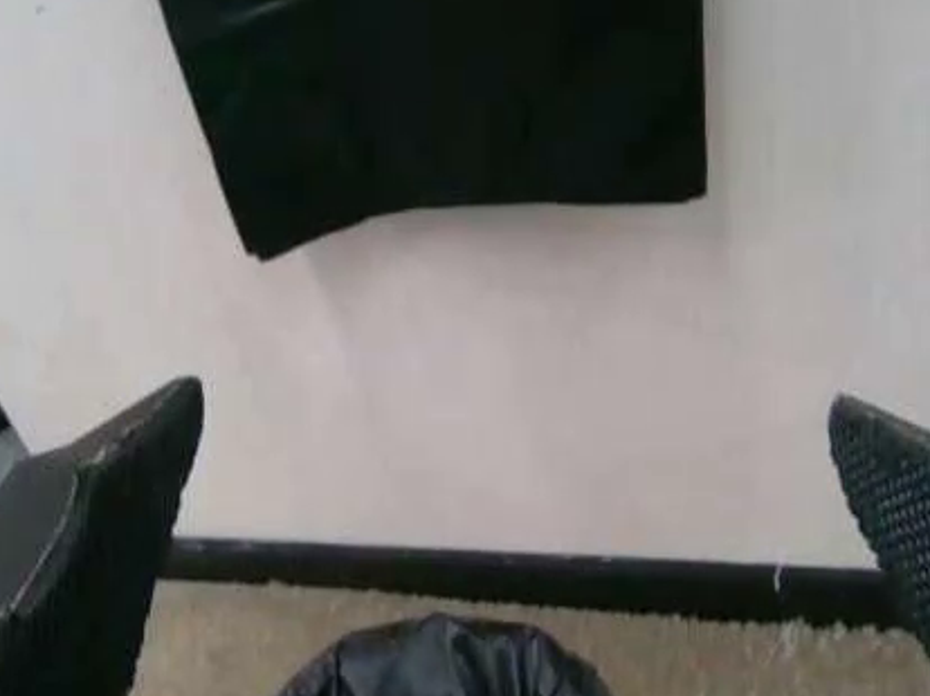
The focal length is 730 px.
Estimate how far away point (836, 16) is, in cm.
39.3
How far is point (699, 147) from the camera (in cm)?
39.8
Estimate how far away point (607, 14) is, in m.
0.378
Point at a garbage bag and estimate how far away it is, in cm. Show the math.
Location: (409, 28)
Endpoints: (179, 54), (700, 40)
Apparent size = √((700 - 179)² + (54 - 40)²) = 521 px
True size ≈ 30.4 cm
Depth = focal length × true size / apparent size = 730 × 30.4 / 521 = 42.6 cm
